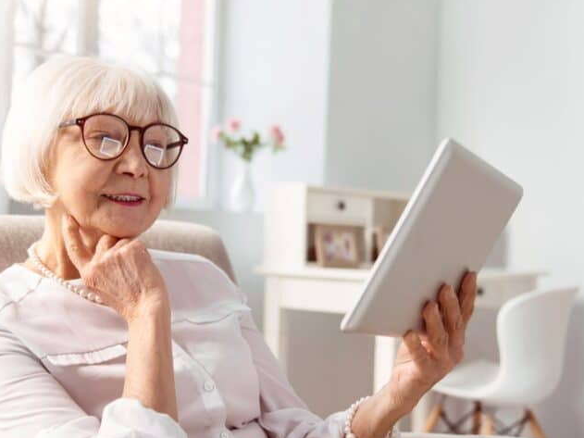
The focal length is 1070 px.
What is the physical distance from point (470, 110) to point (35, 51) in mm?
1986

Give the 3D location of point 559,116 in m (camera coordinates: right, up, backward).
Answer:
(1.01, 0.39, -4.11)

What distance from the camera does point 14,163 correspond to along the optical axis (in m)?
1.44

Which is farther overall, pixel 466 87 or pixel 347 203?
pixel 466 87

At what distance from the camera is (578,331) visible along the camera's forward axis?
13.2 feet

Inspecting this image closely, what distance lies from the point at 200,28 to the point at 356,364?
1347mm

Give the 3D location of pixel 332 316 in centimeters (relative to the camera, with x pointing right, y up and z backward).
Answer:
(14, -35, -384)

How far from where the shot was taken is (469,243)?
4.65ft

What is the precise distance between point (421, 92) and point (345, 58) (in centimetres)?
60

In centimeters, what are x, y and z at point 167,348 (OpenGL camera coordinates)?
(-15, -16, -132)

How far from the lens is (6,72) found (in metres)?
2.40

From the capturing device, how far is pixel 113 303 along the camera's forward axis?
4.52 ft

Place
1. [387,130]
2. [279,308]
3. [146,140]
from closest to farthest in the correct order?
[146,140] → [279,308] → [387,130]

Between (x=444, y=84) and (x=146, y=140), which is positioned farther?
(x=444, y=84)

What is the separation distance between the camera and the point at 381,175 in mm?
4043

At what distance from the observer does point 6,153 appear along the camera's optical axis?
1.47 m

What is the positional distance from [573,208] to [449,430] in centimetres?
94

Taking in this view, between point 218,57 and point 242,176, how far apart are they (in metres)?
0.52

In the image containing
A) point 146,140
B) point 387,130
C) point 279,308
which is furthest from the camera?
point 387,130

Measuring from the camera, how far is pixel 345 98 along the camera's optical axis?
3.79 m

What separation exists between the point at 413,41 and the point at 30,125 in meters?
2.97

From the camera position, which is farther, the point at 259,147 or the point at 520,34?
the point at 520,34

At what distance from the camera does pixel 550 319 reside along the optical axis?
3384 millimetres
